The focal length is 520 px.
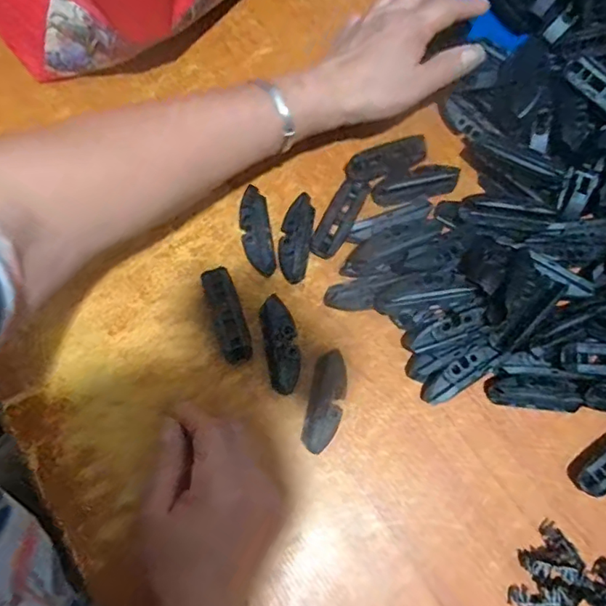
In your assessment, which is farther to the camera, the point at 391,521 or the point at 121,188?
the point at 391,521

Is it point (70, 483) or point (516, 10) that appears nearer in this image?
point (70, 483)

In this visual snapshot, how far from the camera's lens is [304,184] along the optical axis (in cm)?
42.5

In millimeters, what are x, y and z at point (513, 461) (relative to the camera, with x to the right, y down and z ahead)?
(151, 113, 370)

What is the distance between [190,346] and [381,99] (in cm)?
23.1

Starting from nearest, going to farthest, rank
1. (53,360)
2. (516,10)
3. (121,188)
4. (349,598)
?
(121,188) < (349,598) < (53,360) < (516,10)

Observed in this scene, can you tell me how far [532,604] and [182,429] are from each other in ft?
0.837

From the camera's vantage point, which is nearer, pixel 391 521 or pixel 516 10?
pixel 391 521

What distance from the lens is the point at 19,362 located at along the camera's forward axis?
0.373 metres

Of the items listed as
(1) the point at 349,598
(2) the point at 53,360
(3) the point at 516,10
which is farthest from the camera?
(3) the point at 516,10

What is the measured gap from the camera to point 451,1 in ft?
1.331

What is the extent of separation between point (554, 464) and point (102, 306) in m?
0.352

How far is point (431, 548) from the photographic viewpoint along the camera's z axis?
0.351 m

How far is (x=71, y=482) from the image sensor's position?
35.3 centimetres

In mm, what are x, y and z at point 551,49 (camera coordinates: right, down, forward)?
(200, -204, 415)

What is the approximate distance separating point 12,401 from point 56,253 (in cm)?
14.7

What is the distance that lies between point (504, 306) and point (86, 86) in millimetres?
384

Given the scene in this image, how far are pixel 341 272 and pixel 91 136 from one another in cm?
20.0

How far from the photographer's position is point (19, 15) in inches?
16.04

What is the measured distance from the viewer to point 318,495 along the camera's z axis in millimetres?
357

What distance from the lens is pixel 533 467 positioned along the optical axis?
369mm

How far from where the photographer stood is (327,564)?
0.345 meters

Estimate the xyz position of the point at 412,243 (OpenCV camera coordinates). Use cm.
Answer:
(7.9, -4.3, 37.2)
